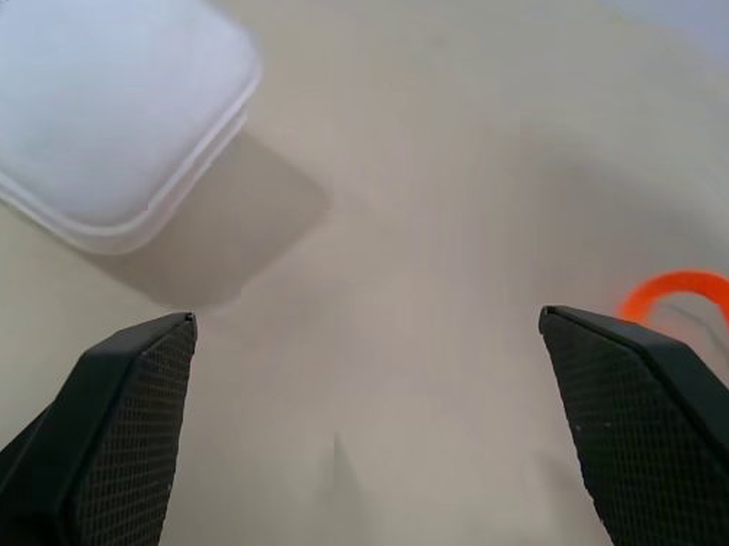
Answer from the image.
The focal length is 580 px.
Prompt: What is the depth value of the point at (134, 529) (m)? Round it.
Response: Roughly 0.07m.

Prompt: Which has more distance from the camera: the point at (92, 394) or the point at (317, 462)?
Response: the point at (317, 462)

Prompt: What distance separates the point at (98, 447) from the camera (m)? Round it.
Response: Somewhere near 0.06m.

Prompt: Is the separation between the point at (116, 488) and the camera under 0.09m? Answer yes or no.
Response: yes

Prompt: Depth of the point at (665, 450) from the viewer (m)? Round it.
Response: Approximately 0.07m.

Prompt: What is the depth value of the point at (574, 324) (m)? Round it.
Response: Looks like 0.09m.

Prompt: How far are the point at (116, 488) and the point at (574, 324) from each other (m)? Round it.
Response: Looks like 0.07m.

